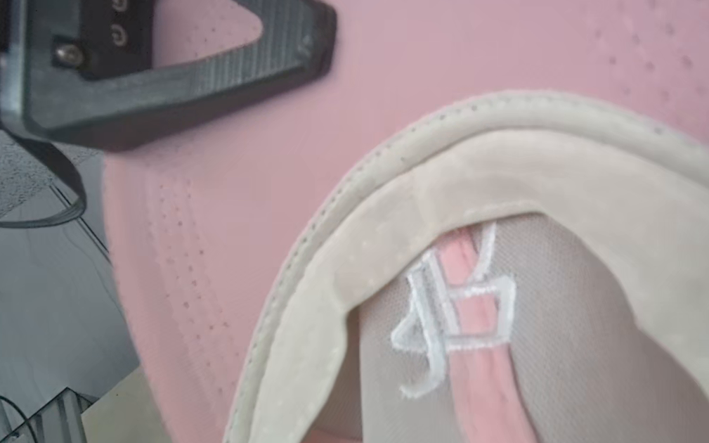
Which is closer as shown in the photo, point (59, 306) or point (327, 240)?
point (327, 240)

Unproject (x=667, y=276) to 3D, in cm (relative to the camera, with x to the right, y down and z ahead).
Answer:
(4.8, 0.8, 6.3)

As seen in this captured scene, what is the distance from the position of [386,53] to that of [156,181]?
79 mm

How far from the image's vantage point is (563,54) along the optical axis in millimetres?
78

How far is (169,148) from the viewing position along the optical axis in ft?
0.486

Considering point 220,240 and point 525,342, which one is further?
point 220,240

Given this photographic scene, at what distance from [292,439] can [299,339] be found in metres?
0.023

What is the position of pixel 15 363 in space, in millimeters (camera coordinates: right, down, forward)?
(-404, 168, 682)

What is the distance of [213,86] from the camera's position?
0.418ft

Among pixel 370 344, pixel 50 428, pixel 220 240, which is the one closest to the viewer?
pixel 370 344

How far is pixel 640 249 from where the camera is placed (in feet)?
0.219

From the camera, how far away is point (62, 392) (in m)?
0.698

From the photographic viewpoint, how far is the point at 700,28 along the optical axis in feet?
0.205

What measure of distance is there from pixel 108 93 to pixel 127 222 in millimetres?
35

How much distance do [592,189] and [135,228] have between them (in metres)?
0.129

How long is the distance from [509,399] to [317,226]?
56 millimetres

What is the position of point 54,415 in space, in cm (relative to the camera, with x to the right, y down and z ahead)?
(-35.7, 22.7, 66.5)

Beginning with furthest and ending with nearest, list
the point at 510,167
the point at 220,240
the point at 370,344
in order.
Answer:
the point at 220,240, the point at 370,344, the point at 510,167

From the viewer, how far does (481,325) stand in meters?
0.093

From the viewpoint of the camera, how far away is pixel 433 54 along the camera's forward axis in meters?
0.099

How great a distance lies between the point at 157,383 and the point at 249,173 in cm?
6.3

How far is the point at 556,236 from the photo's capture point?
0.086 meters

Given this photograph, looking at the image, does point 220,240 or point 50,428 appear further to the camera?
point 50,428
